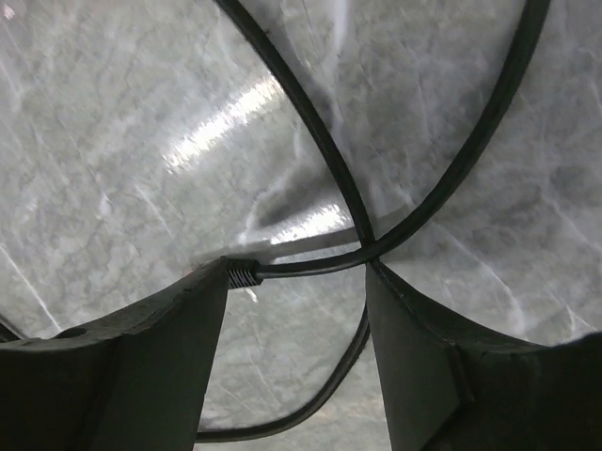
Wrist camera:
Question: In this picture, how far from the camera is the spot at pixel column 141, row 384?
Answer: 7.5 cm

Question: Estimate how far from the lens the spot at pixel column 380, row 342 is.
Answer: 12.0 cm

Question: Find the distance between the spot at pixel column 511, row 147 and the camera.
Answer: 12.1 cm

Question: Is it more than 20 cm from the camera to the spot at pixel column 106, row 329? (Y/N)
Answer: N

